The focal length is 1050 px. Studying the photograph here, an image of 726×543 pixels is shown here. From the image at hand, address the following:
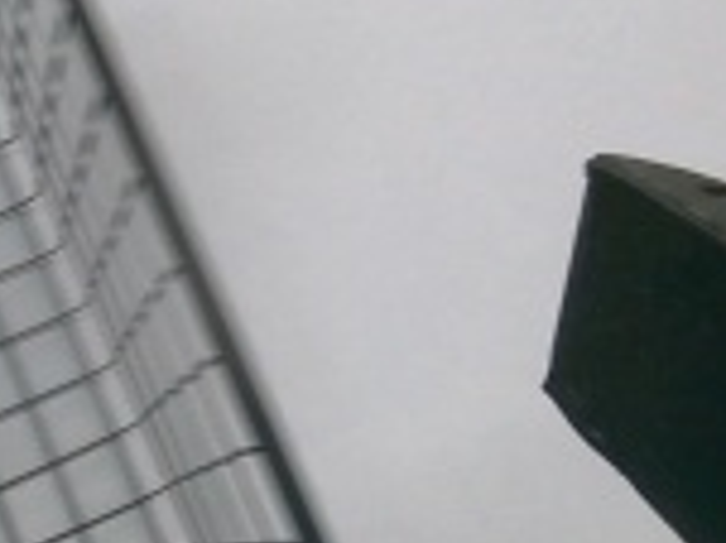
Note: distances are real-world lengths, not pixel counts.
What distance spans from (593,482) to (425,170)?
0.246 feet

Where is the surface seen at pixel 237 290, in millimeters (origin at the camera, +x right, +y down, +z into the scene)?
(-26, 4, 217)

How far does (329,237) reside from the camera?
0.227 m

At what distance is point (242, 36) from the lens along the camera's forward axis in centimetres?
23.3

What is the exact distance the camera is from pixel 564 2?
0.264m

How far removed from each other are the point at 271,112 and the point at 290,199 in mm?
20

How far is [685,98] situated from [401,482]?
117 millimetres

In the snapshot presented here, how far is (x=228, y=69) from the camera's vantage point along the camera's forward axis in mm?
230

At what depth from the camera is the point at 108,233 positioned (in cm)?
18.3

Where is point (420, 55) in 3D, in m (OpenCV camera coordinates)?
(0.011, -0.049, 0.247)

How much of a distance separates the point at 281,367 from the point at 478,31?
0.094 metres

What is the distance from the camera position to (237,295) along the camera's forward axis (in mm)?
216

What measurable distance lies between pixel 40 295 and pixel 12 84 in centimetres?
4.3

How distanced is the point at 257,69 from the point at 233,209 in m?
0.033

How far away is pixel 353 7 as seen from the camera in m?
0.244

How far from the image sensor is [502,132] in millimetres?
249

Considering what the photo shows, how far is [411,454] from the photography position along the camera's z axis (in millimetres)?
221

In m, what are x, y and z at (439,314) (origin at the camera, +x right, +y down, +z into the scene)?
(0.015, 0.009, 0.231)
